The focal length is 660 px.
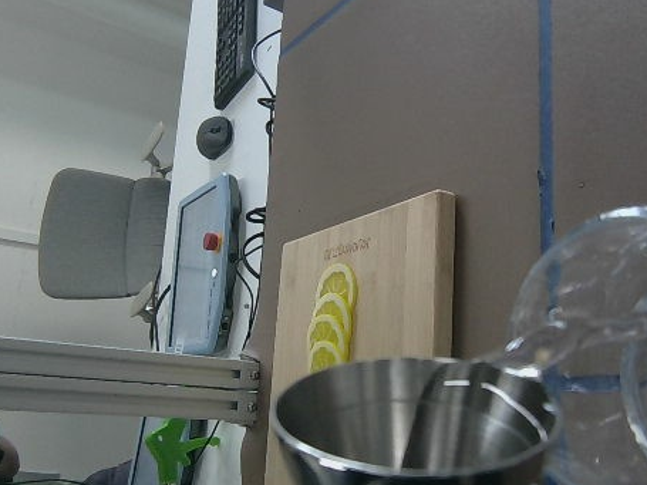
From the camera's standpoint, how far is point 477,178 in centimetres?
46.8

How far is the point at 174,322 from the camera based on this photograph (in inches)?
46.27

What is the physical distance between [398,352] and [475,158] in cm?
15.1

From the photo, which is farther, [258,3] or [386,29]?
[258,3]

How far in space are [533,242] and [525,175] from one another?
1.84 inches

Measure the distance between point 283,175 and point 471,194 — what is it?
1.018ft

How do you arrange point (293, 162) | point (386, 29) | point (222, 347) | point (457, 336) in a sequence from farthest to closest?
point (222, 347), point (293, 162), point (386, 29), point (457, 336)

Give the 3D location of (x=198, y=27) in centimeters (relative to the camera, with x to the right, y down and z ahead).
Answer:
(-26.7, -45.9, 145.4)

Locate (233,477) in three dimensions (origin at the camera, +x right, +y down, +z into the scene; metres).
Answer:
(-0.125, 0.327, 0.916)

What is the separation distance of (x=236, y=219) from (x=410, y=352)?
0.63m

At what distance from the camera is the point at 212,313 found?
3.337 ft

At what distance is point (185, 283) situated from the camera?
3.798 ft

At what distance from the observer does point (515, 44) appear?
1.509 ft

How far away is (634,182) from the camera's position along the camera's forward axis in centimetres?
35.8

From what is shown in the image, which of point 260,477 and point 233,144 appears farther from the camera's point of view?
point 233,144

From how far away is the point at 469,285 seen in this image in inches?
17.91

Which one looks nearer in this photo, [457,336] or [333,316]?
[457,336]

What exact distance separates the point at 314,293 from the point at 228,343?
0.46 m

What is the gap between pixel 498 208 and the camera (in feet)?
1.46

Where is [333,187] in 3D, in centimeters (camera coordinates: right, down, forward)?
(1.0, -5.3, 63.9)

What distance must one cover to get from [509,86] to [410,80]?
122 mm

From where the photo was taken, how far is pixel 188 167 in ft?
4.38

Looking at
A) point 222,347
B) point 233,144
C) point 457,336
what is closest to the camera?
point 457,336
